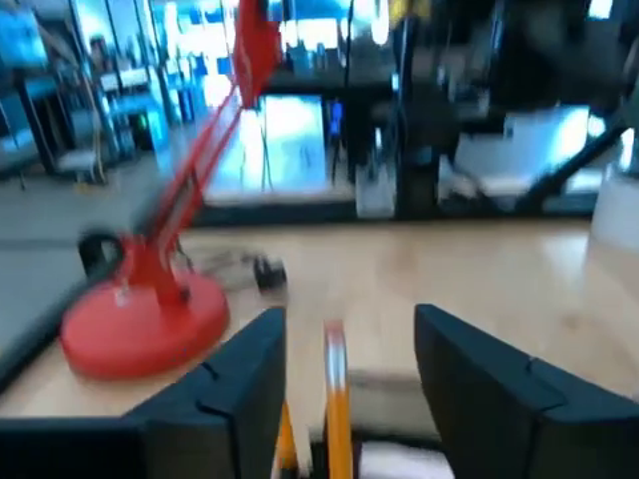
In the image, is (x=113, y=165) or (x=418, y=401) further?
(x=113, y=165)

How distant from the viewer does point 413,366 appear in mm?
333

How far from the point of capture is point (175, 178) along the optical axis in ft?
1.169

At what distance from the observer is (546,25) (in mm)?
255

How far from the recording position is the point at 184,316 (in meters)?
0.367

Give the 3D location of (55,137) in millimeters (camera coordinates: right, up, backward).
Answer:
(-2307, 889, -3675)

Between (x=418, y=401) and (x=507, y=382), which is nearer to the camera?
(x=507, y=382)

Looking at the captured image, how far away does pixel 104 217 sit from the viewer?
9.510 ft

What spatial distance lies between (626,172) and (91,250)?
63.2 cm

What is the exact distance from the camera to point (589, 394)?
62 millimetres

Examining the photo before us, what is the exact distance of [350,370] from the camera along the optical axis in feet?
1.089

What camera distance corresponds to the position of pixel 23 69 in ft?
11.546

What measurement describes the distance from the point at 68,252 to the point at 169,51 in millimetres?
2298

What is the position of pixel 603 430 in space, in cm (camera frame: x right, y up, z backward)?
(3.1, -2.1, -4.7)

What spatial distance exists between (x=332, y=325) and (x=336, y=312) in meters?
0.021

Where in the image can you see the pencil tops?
(334, 385)

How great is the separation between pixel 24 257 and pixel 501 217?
8.813ft

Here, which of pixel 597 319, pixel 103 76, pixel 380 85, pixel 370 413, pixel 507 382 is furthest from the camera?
pixel 103 76
